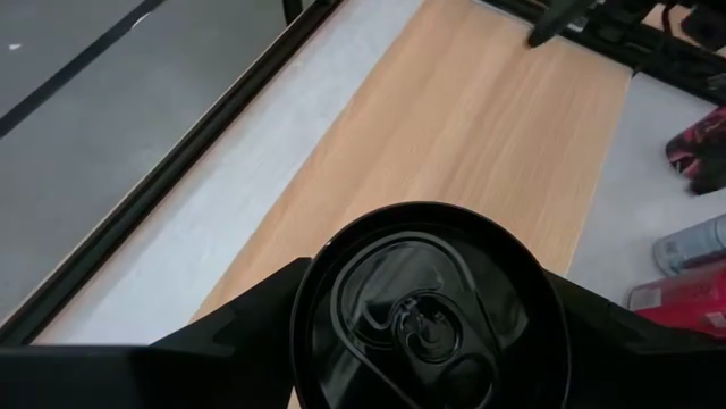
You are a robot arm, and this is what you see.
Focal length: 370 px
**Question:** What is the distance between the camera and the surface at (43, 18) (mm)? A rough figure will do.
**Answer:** 1594mm

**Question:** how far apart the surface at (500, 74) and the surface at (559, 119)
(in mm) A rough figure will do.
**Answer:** 61mm

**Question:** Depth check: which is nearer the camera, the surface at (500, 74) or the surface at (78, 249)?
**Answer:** the surface at (500, 74)

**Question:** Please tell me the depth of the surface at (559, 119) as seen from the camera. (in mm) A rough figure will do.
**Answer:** 293mm

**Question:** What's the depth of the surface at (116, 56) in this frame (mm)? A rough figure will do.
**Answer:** 1545mm

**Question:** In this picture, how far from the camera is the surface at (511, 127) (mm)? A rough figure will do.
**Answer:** 286mm

